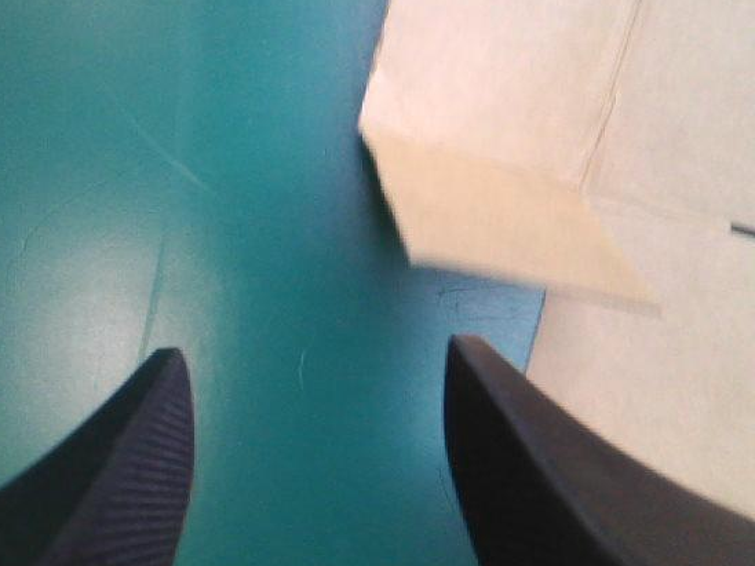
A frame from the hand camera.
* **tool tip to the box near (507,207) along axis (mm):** 167
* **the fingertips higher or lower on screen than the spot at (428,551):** higher
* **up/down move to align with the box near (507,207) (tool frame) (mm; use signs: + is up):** -27
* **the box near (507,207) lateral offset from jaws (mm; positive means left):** -83
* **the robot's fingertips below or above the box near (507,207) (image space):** below
